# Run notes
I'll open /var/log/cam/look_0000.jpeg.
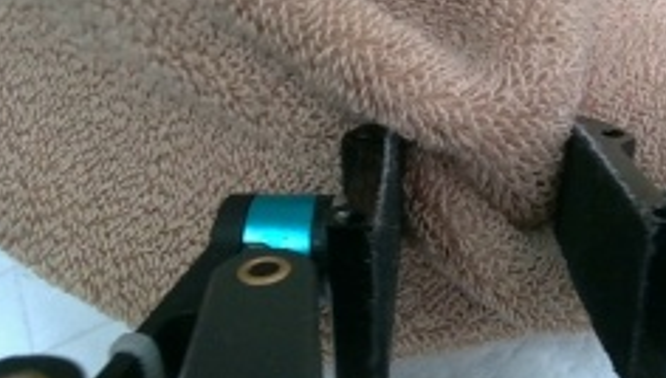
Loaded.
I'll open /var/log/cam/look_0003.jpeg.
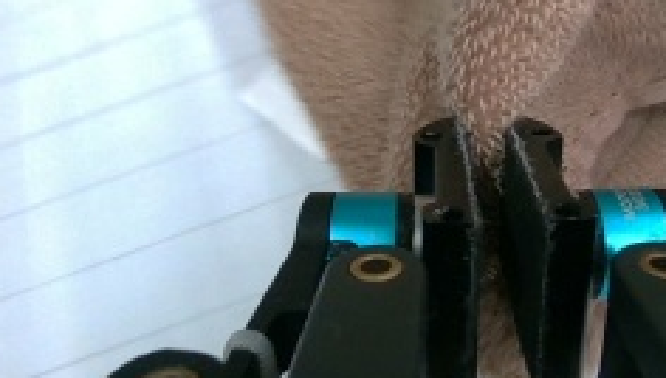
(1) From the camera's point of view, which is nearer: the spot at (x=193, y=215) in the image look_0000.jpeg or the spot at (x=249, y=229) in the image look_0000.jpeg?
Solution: the spot at (x=249, y=229) in the image look_0000.jpeg
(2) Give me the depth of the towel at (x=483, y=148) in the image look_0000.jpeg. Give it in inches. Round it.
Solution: 4in
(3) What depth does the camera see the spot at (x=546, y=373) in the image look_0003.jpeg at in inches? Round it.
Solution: 3in
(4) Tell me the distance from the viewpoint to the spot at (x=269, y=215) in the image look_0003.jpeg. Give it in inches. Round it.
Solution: 6in
